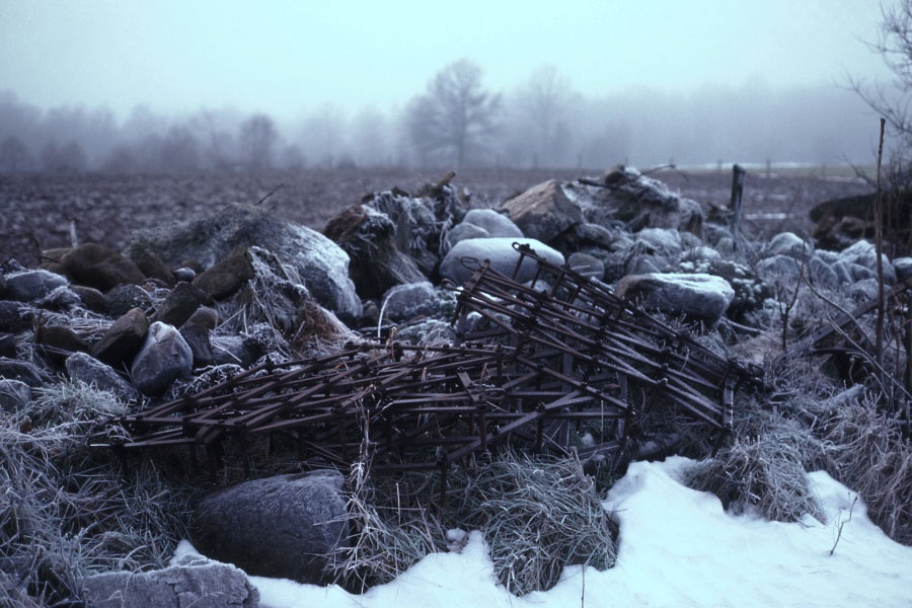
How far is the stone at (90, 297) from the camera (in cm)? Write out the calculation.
Opposite edges: (70, 288), (106, 306)
Real size ≈ 30.4 cm
Size in the image = √((106 - 70)² + (306 - 288)²) = 40 px
Focal length ≈ 650 px
Distance = focal length × real size / size in the image = 650 × 30.4 / 40 = 494.0 cm
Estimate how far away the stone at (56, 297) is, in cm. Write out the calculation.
Opposite edges: (40, 307), (75, 292)
Real size ≈ 27.2 cm
Size in the image = √((75 - 40)² + (307 - 292)²) = 38 px
Distance = focal length × real size / size in the image = 650 × 27.2 / 38 = 465.3 cm
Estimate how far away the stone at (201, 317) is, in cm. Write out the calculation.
Opposite edges: (186, 321), (218, 321)
Real size ≈ 22.1 cm
Size in the image = 218 - 186 = 32 px
Distance = focal length × real size / size in the image = 650 × 22.1 / 32 = 448.9 cm
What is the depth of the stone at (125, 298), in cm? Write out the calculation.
Opposite edges: (105, 305), (149, 292)
Real size ≈ 34.1 cm
Size in the image = √((149 - 105)² + (305 - 292)²) = 46 px
Distance = focal length × real size / size in the image = 650 × 34.1 / 46 = 481.8 cm
